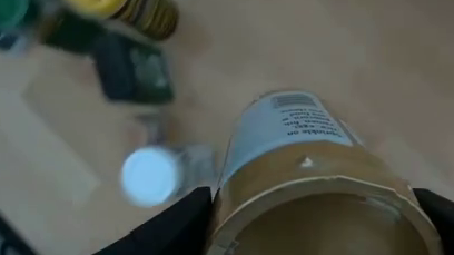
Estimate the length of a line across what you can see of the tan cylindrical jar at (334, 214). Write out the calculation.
True size ~ 4.8 cm
Opposite edges: (214, 214), (426, 214)
Size in the image = 426 - 214 = 212 px
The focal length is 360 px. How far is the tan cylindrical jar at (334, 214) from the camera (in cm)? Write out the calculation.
Depth = focal length * true size / size in the image = 360 * 4.8 / 212 = 8.2 cm
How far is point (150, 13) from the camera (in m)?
0.328
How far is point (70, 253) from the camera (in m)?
0.411
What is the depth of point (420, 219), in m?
0.080
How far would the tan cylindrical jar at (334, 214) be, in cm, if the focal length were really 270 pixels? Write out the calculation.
Depth = focal length * true size / size in the image = 270 * 4.8 / 212 = 6.1 cm
